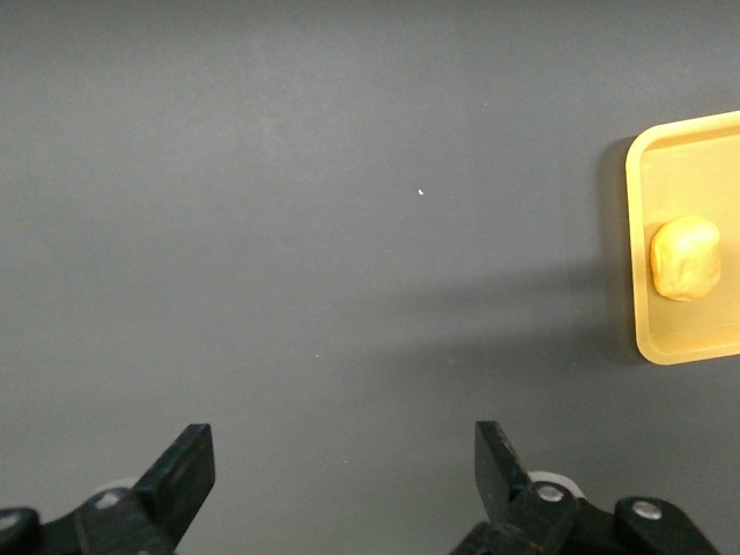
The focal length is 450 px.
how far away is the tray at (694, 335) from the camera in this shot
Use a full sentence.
The tray at (694, 335) sits 0.518 m from the camera.

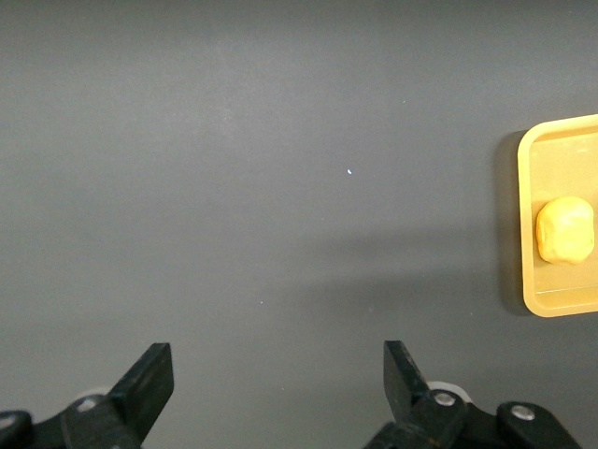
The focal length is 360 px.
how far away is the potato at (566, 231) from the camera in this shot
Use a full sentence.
The potato at (566, 231) sits 0.452 m from the camera.

